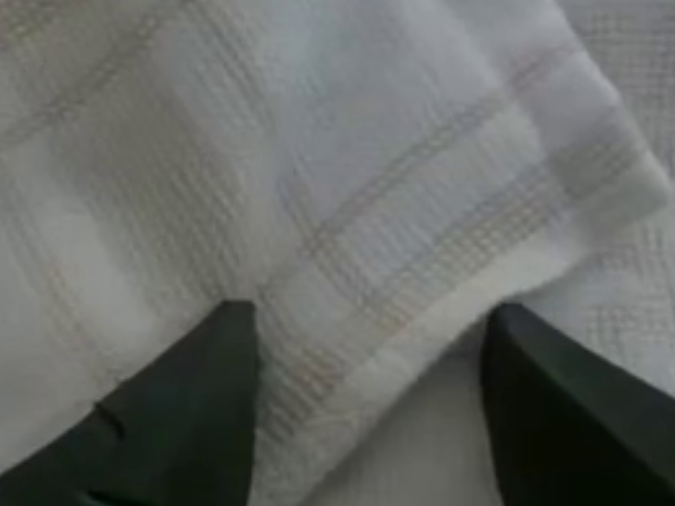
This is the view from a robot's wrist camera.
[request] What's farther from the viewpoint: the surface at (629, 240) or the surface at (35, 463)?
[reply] The surface at (629, 240).
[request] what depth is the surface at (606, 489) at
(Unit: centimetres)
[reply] ~7.6cm.
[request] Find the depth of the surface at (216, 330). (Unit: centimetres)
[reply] ~9.5cm.
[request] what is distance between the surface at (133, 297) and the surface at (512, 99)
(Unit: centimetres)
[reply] ~5.8cm.
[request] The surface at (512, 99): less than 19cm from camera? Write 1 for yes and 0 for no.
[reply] 1
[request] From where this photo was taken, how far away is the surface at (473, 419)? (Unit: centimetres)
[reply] ~10.8cm.
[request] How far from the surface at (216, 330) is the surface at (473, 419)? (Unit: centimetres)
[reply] ~3.5cm.
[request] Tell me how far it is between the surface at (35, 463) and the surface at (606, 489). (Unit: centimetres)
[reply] ~4.8cm.
